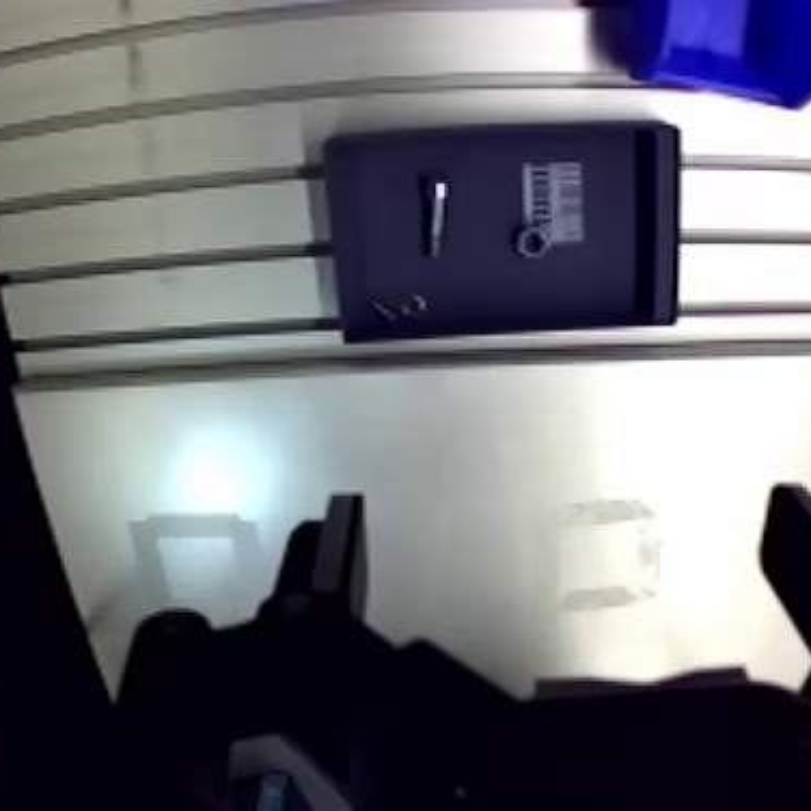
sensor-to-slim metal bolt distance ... 48.8 cm
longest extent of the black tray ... 20.9 cm
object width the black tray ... 12.9 cm
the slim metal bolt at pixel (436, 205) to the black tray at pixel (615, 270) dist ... 12.1 cm
